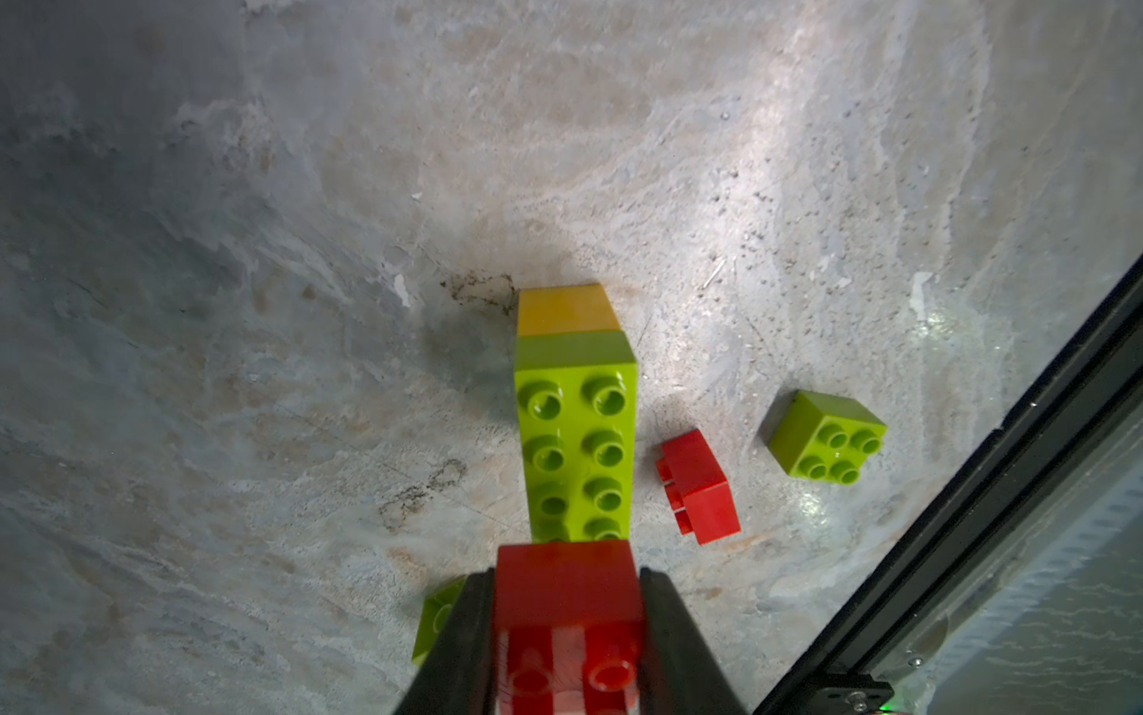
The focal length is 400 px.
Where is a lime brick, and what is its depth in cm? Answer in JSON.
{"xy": [827, 435], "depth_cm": 16.8}
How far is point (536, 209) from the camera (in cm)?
13.6
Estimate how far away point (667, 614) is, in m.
0.078
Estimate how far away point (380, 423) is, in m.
0.172
